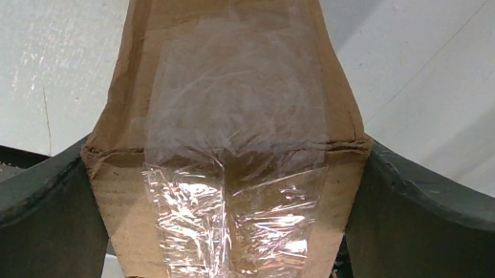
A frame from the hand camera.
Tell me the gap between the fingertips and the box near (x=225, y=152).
about 4.5 centimeters

